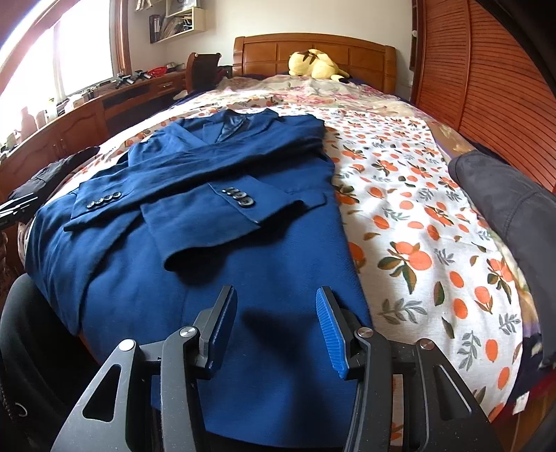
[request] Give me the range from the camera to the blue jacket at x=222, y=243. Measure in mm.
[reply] Its depth is about 157 millimeters.
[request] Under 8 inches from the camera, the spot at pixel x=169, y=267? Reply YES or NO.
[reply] YES.
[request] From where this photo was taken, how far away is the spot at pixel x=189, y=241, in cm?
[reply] It's roughly 14.6 centimeters from the lens.
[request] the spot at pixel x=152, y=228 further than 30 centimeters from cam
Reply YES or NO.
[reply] NO.
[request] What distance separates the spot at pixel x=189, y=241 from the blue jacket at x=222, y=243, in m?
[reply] ~0.025 meters
